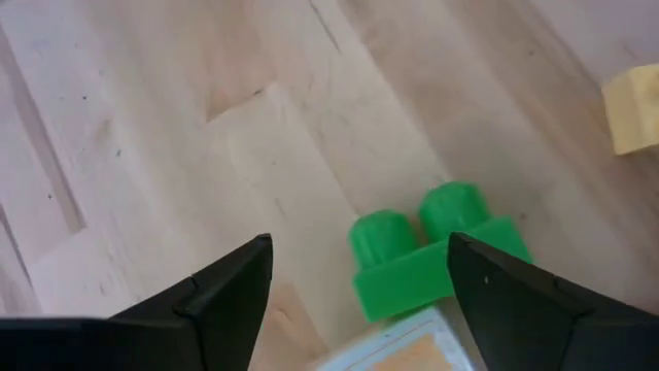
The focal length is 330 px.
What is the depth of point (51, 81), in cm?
19.4
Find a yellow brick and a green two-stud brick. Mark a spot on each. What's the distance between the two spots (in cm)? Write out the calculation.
Yellow brick: pixel (633, 93), depth ≈ 13.1 cm
Green two-stud brick: pixel (432, 253), depth ≈ 12.3 cm
Offset in the image plane ≈ 10.3 cm
Depth offset = 13.1 − 12.3 = 0.8 cm
Distance = √(offset in the image plane² + depth offset²) = √(10.3² + 0.8²) = 10.3 cm
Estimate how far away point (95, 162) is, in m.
0.18
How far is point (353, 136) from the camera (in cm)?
16.3
